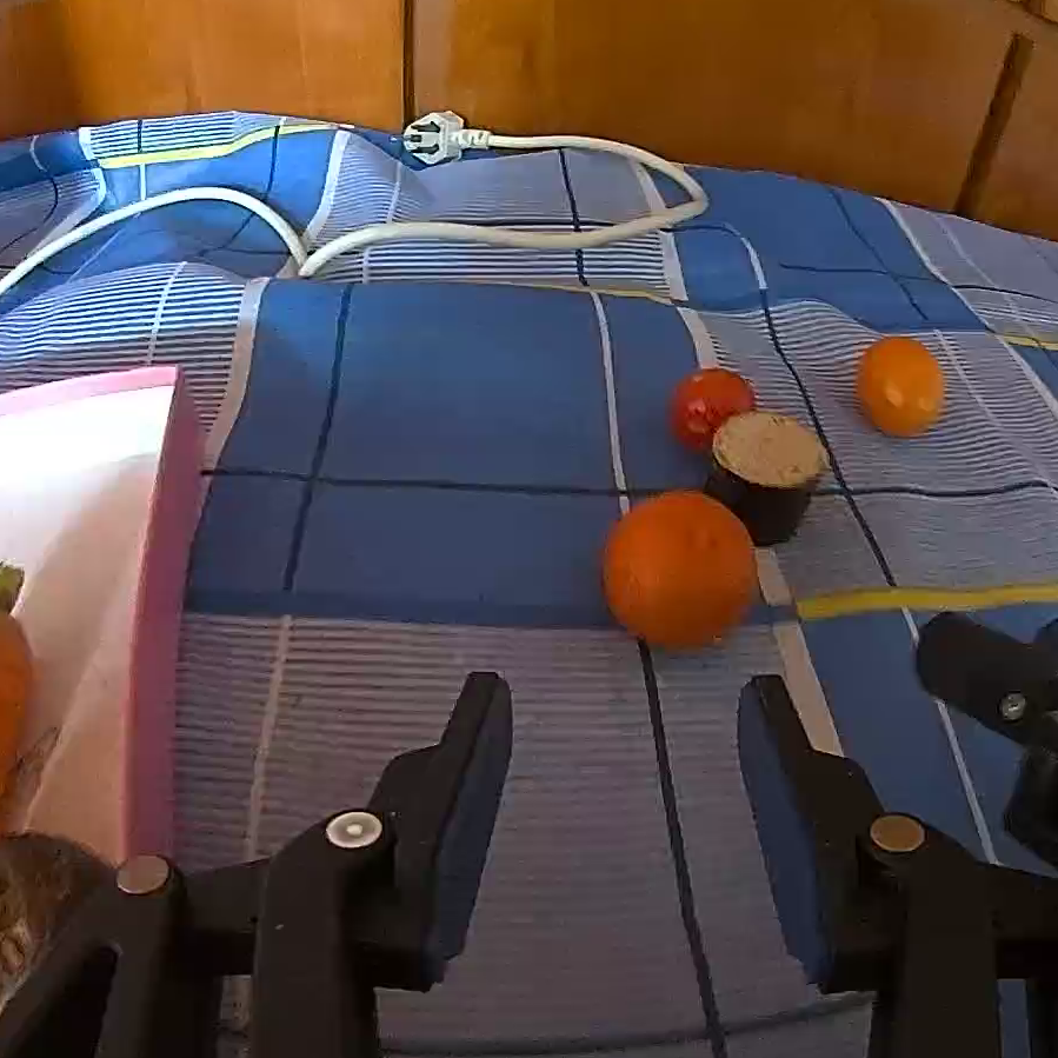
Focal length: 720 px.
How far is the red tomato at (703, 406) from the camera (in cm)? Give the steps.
Actual size ≈ 2.9 cm
Edge pixels: (673, 434), (739, 375)
Size in pixels = sqrt((739 - 673)^2 + (434 - 375)^2) = 89 px
Distance from the camera = focal length * actual size / size in pixels = 720 * 2.9 / 89 = 23.5 cm
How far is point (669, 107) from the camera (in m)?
0.388
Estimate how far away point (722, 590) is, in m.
0.174
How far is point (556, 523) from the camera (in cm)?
20.5
